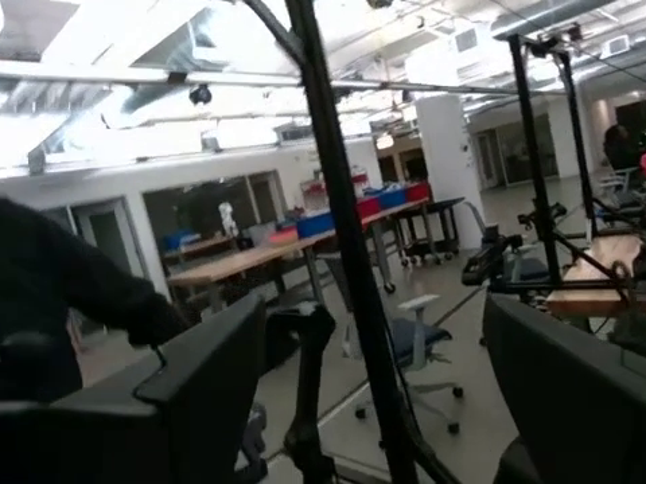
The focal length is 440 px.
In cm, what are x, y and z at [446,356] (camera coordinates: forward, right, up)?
(317.1, 90.2, -84.0)

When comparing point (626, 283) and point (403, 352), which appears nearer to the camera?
point (626, 283)

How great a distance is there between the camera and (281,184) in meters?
5.52

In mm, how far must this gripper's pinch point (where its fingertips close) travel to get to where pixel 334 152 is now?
543

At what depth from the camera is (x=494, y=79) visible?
5262 mm

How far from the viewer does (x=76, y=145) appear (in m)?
4.64

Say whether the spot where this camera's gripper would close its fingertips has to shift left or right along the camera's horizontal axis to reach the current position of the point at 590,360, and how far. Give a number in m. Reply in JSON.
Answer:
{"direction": "right", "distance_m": 0.029}

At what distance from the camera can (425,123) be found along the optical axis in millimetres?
5478

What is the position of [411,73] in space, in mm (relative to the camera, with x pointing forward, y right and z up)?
(5035, 1029, 1968)

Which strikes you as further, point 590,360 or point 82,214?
point 82,214

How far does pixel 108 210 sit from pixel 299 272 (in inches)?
88.97

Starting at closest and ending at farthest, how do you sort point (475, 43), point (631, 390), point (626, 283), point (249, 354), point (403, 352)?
point (631, 390)
point (249, 354)
point (626, 283)
point (403, 352)
point (475, 43)

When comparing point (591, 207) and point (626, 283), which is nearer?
point (626, 283)

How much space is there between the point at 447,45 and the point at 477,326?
3.21 metres

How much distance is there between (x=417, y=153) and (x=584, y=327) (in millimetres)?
4318

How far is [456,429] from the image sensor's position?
2.32 meters

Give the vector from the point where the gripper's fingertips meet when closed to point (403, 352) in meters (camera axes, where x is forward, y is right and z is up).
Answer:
(2.155, 0.403, -0.558)

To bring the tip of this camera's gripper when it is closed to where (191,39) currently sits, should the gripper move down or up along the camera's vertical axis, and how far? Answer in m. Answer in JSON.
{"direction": "up", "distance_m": 1.507}

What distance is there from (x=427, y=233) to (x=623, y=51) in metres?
3.00

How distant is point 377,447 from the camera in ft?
7.85

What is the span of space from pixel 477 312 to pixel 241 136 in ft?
11.08

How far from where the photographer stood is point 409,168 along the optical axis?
18.573 feet

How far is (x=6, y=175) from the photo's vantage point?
458.9 centimetres

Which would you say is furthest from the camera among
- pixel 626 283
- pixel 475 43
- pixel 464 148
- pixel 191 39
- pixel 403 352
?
pixel 464 148

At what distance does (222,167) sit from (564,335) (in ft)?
17.88

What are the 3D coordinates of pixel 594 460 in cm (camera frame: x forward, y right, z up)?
(6.8, 4.3, -3.5)

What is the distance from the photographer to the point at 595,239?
7.463 feet
